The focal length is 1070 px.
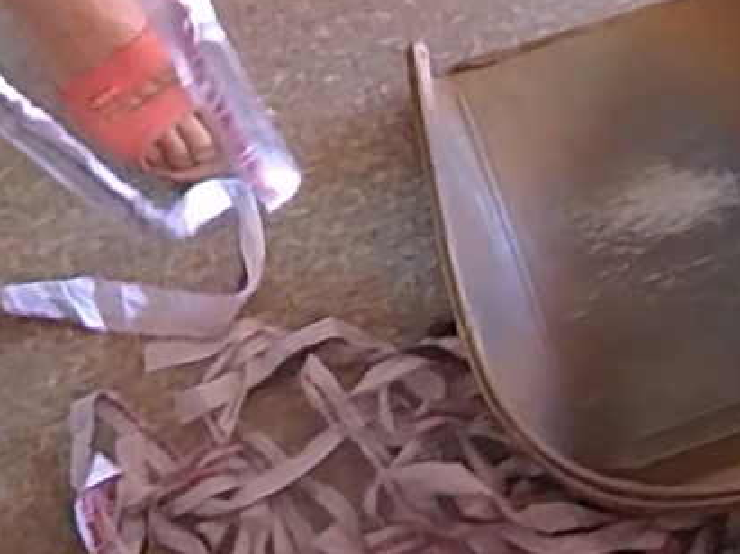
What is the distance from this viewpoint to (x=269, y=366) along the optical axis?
79.8 cm

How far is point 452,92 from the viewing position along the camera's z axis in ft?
2.616

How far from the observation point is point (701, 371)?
786 millimetres

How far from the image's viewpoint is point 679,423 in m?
0.775

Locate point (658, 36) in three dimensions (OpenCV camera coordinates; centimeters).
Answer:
(22.6, -18.8, 80.5)

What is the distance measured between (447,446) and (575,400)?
0.098m

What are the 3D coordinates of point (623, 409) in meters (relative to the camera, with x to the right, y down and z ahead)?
(0.186, 0.095, 0.774)

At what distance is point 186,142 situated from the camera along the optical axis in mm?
807

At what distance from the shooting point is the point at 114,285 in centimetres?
81.6

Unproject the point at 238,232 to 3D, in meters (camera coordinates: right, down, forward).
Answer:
(-0.094, -0.034, 0.812)

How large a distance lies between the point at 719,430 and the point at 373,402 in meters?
0.251

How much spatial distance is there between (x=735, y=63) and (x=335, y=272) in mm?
343

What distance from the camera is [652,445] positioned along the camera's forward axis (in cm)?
76.6

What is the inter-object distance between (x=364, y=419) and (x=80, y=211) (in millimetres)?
264

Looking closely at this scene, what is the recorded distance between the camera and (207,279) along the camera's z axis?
804 millimetres

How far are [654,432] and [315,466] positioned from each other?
0.244 metres

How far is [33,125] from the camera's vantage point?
479 mm

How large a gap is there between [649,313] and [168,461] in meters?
0.364
